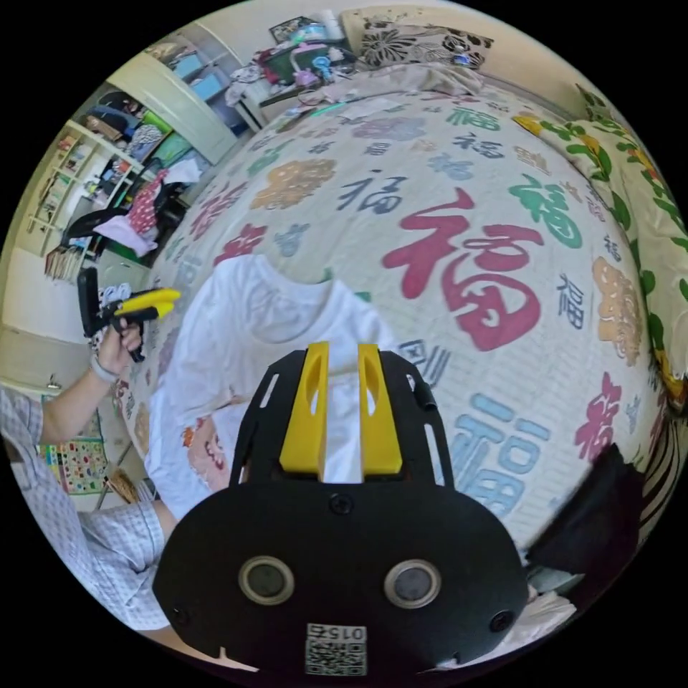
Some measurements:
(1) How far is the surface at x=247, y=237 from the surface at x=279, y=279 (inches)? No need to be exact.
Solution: 5 inches
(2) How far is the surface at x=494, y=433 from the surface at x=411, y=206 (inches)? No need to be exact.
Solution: 11 inches
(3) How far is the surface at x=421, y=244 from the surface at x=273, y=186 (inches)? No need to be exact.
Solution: 13 inches
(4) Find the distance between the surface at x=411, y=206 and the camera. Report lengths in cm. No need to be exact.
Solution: 21 centimeters
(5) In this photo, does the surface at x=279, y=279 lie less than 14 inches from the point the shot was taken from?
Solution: yes
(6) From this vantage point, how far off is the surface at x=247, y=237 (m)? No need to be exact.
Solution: 0.30 meters
